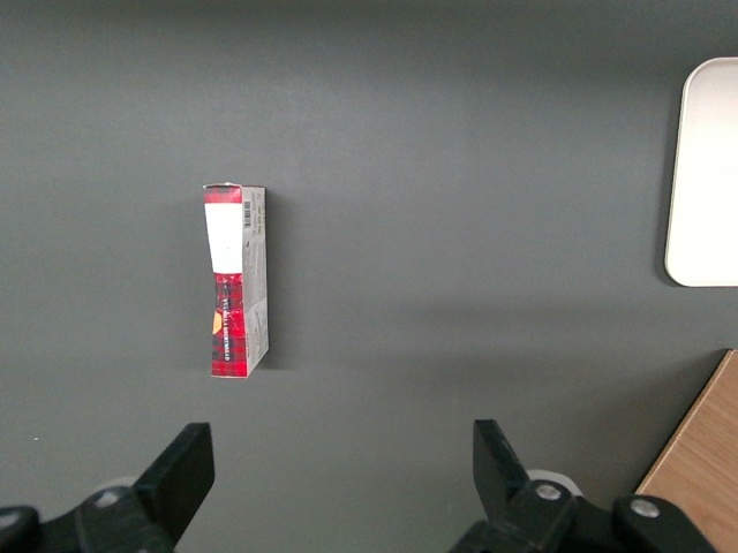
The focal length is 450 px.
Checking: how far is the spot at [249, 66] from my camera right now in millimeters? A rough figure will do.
approximately 498 mm
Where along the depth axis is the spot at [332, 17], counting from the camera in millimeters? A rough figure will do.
approximately 490 mm
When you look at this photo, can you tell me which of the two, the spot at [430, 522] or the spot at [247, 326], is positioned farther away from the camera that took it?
the spot at [430, 522]
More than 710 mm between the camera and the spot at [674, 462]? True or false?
false
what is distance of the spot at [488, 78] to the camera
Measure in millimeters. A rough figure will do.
approximately 501 mm
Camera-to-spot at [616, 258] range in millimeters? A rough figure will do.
approximately 542 mm
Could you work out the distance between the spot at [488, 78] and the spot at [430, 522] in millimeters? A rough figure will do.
approximately 572 mm
